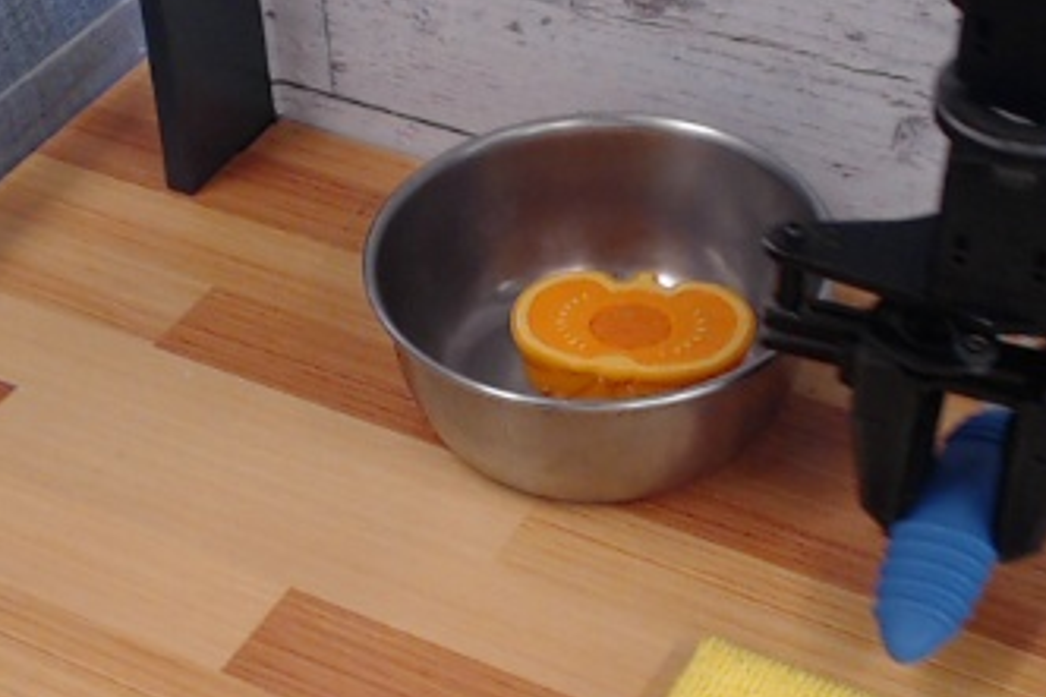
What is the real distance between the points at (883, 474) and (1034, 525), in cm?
3.5
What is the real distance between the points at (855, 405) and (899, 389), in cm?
1.2
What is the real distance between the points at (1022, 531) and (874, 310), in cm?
6.1
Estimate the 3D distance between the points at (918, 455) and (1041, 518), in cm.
3.7
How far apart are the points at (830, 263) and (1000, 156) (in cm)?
5.5
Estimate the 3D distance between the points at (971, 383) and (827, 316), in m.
0.04
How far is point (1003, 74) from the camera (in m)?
0.36
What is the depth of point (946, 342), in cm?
41.9
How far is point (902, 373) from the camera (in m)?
0.41
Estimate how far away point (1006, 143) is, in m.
0.36
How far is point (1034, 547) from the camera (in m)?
0.43
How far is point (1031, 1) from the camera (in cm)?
35.1
